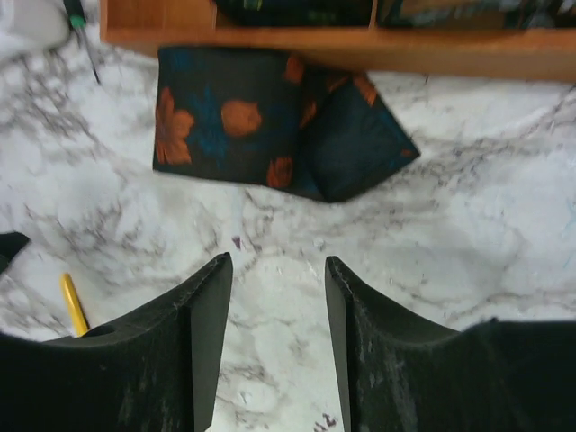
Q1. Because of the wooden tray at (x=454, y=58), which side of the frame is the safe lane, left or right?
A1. left

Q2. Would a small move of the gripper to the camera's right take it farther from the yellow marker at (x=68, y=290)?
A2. yes

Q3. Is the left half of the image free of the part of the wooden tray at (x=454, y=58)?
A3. yes

